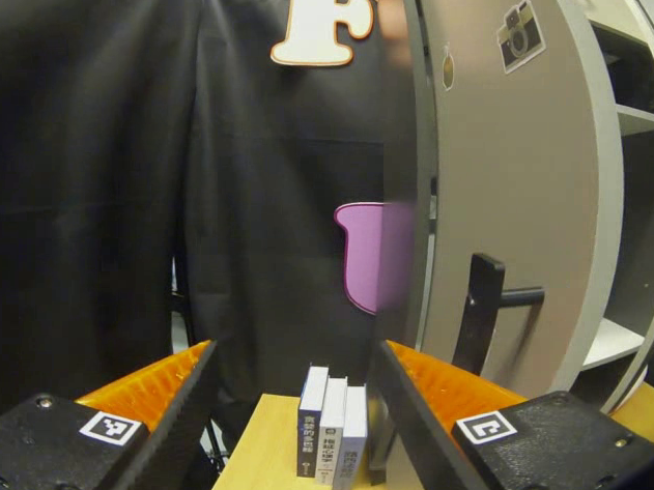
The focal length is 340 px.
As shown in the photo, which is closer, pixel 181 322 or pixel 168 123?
pixel 168 123

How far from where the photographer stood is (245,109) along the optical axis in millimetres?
636

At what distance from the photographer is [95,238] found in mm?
375

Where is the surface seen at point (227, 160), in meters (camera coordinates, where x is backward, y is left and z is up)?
(-0.658, 0.211, 0.202)

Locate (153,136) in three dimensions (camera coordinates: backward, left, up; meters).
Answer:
(-0.482, 0.296, 0.205)

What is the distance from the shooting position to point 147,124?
0.461m

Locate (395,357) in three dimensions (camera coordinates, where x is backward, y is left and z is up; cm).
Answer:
(-13.6, -3.0, -5.7)

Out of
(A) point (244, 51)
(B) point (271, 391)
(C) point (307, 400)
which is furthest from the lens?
(B) point (271, 391)

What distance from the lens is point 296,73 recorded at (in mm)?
615

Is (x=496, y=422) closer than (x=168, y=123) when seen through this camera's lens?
Yes

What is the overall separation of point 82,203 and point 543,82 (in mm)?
480

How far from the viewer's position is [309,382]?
0.556m

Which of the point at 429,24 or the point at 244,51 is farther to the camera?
the point at 244,51

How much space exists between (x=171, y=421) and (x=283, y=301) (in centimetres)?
68.2

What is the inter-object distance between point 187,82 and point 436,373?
0.690 m

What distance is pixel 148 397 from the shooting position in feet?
0.295

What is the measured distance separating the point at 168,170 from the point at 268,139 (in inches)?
9.11

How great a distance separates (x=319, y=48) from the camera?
23.15 inches

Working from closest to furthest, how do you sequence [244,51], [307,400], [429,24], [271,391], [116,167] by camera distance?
[429,24] < [116,167] < [307,400] < [244,51] < [271,391]

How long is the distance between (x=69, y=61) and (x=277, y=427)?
921mm

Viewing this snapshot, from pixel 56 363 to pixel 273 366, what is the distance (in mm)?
566

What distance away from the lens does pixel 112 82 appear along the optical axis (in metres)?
0.348

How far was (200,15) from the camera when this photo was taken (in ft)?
1.811
